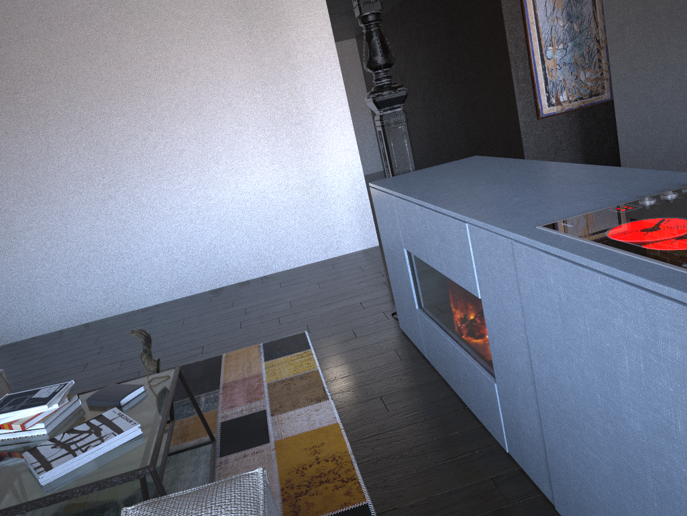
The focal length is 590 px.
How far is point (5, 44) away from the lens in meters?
4.57

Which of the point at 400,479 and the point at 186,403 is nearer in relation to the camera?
the point at 400,479

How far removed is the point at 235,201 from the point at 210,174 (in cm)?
31

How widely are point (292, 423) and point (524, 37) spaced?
4221mm

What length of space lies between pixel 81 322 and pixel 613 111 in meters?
5.15

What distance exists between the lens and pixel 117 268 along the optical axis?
505cm

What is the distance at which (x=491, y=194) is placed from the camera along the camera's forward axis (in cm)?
204

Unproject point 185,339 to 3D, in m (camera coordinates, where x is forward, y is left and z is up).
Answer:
(4.04, 1.07, -0.53)

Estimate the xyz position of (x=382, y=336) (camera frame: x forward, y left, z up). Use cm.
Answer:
(329, -21, -41)

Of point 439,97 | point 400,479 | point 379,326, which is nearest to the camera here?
point 400,479

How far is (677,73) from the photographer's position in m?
3.93

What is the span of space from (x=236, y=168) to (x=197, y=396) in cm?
250

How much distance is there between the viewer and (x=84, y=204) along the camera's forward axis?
16.1 ft

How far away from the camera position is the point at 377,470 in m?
2.10

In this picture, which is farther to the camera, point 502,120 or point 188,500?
point 502,120

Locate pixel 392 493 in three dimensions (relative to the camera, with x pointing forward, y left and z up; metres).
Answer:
(1.96, -0.16, -0.76)

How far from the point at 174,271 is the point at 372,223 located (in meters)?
1.79

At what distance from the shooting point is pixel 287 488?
82.7 inches

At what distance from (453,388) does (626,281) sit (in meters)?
1.50

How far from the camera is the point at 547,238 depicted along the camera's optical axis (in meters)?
1.37

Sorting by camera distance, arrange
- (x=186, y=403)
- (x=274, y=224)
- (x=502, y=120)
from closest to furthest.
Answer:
(x=186, y=403)
(x=274, y=224)
(x=502, y=120)

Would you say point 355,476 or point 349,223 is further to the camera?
point 349,223

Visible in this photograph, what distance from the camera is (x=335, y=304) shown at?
13.2 ft
